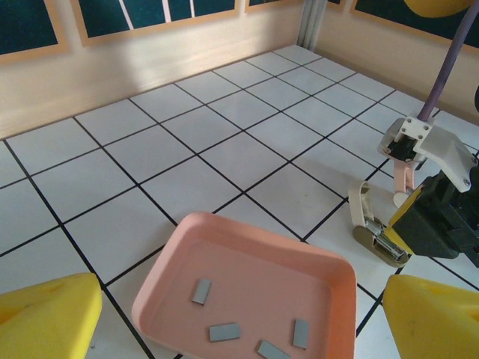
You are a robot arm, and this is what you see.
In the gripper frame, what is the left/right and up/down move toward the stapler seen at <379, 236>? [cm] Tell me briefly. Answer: Shift 16.2cm to the right and 13.8cm down.
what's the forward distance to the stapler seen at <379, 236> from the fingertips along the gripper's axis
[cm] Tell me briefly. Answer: Around 21.1cm forward.
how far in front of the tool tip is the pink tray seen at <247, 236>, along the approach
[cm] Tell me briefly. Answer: Close to 18.9cm.
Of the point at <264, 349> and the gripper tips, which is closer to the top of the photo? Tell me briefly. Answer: The gripper tips are closer to the top edge than the point at <264, 349>.
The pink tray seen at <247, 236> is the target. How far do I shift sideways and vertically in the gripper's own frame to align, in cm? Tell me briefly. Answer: Shift 0.7cm to the right and 12.2cm down.
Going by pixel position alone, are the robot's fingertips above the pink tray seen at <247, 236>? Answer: No.
